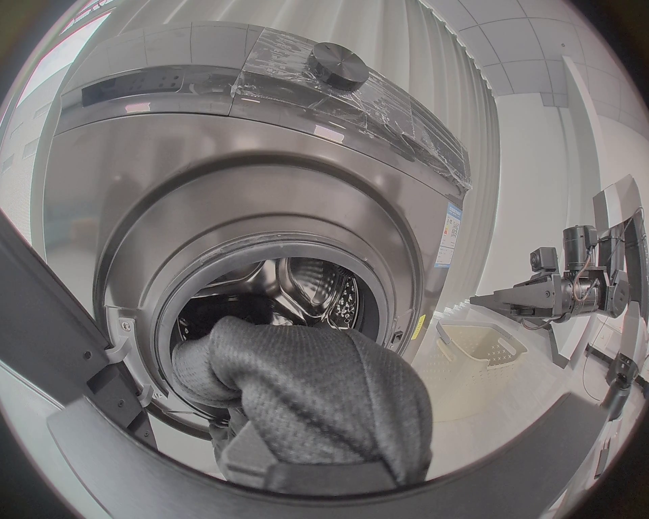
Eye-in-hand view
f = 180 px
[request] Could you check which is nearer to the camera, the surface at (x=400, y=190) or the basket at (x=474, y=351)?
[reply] surface at (x=400, y=190)
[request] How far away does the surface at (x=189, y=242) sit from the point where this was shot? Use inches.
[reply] 4.9
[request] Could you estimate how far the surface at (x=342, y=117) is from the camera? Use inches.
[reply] 5.2
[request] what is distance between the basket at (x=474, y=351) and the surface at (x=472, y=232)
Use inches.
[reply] 42.6
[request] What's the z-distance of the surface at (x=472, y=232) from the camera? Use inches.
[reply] 48.7
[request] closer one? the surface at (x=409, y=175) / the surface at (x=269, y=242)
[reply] surface at (x=269, y=242)
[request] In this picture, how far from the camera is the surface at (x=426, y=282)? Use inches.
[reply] 10.4
